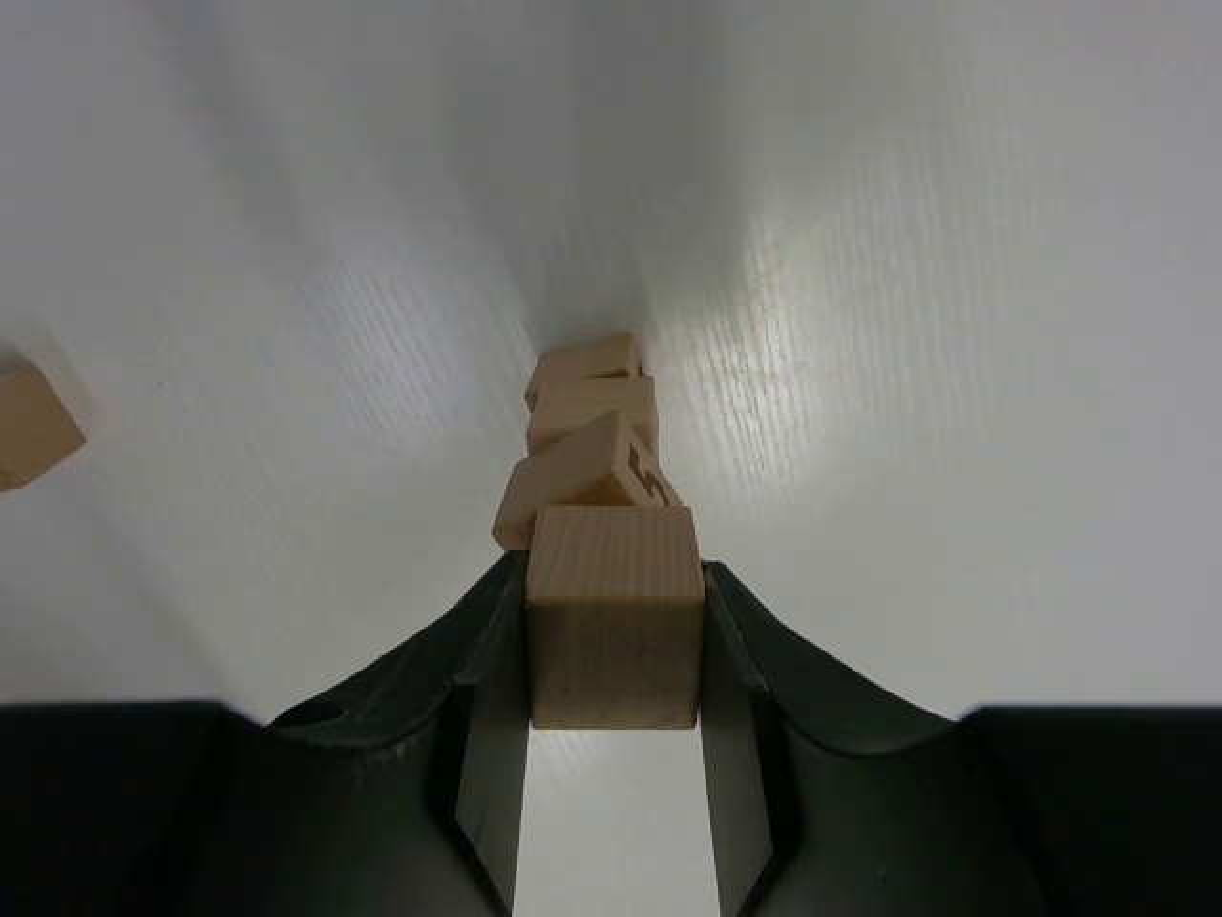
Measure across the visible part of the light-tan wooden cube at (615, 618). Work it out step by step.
Physical span ≈ 3.9 cm
Edge pixels: (615, 509), (615, 728)
Span in pixels = 728 - 509 = 219 px
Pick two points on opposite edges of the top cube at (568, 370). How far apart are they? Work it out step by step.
Physical span ≈ 3.2 cm
Edge pixels: (528, 384), (636, 349)
Span in pixels = √((636 - 528)² + (384 - 349)²) = 114 px
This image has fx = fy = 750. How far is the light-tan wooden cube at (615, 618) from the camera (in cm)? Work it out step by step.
Depth = focal length · physical span / span in pixels = 750 · 3.9 / 219 = 13.4 cm
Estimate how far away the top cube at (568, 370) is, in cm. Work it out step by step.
Depth = focal length · physical span / span in pixels = 750 · 3.2 / 114 = 21.1 cm
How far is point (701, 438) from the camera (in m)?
0.24
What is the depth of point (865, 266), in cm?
21.1
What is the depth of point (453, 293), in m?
0.22
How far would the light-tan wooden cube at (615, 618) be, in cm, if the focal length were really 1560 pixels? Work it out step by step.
Depth = focal length · physical span / span in pixels = 1560 · 3.9 / 219 = 27.8 cm
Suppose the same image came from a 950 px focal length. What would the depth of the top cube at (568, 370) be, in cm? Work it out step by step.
Depth = focal length · physical span / span in pixels = 950 · 3.2 / 114 = 26.7 cm
